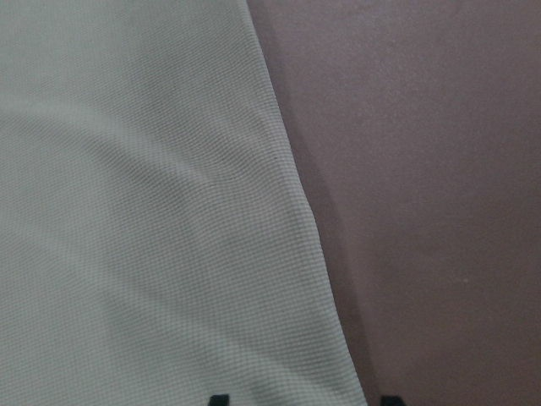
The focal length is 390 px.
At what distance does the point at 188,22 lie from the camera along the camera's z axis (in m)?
0.222

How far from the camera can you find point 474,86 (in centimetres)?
16.9

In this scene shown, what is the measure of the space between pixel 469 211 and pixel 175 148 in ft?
0.464

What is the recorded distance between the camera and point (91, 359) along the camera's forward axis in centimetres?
18.8

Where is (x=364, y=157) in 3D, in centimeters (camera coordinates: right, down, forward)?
(4.2, -2.0, 17.6)

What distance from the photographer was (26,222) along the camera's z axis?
0.218m

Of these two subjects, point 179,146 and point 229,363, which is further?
point 179,146

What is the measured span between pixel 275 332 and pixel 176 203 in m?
0.079

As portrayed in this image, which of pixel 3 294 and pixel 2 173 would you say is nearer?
pixel 3 294

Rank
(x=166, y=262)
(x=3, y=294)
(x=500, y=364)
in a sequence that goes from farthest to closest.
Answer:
1. (x=3, y=294)
2. (x=166, y=262)
3. (x=500, y=364)

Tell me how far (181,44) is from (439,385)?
0.207 meters

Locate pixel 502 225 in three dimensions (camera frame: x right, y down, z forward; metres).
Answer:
(0.091, 0.009, 0.154)

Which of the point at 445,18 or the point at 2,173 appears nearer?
the point at 445,18

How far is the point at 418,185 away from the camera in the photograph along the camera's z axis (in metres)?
0.166

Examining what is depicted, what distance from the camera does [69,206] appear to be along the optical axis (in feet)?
0.697

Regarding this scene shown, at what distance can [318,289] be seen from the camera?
16.5 cm

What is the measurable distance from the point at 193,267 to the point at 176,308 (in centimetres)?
2.0

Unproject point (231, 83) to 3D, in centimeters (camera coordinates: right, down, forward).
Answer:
(-2.1, -6.2, 20.4)

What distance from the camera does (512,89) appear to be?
0.165 metres

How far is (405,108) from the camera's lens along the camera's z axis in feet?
0.577

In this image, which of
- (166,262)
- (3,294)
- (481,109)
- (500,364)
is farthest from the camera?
(3,294)

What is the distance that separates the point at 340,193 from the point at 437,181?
0.041 metres

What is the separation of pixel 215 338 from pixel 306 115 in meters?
0.112
